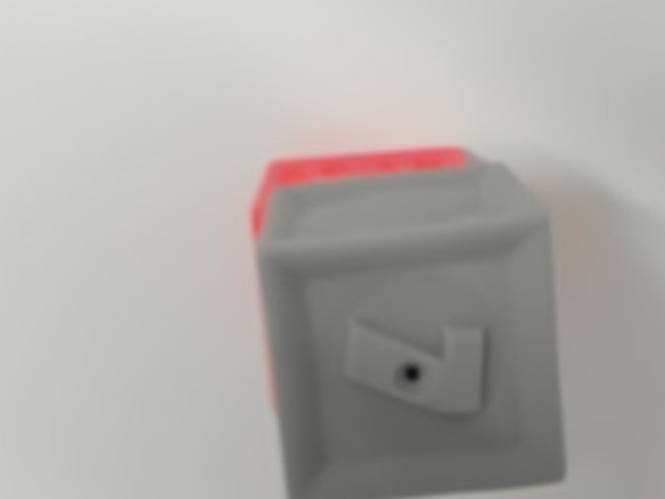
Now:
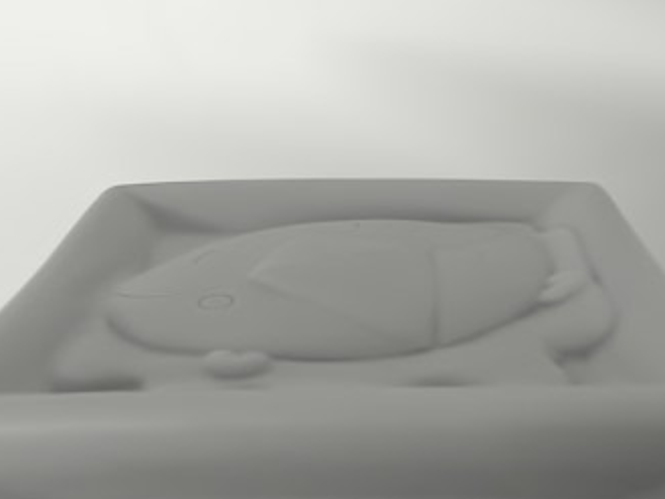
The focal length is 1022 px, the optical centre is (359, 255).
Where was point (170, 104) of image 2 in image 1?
out of view
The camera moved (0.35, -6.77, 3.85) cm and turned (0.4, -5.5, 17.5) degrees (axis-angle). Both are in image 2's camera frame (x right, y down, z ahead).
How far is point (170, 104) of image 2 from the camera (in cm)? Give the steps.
Match in image 1: out of view, so can't triangulate
Depth ≈ 22.6 cm
